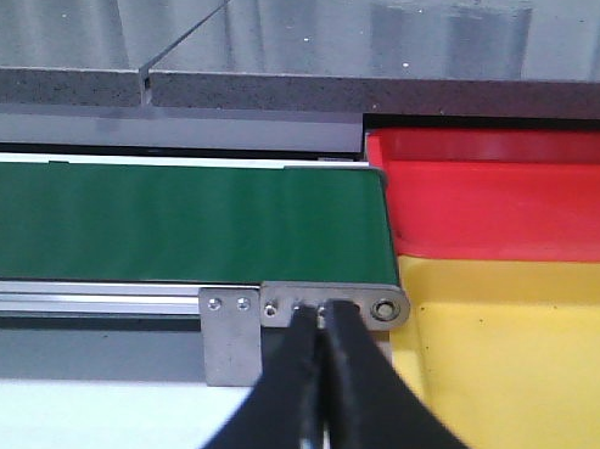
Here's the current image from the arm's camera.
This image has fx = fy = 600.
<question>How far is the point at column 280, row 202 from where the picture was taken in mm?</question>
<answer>approximately 411 mm</answer>
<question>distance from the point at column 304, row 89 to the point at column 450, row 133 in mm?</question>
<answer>approximately 159 mm</answer>
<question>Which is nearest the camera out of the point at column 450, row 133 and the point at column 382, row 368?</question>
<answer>the point at column 382, row 368</answer>
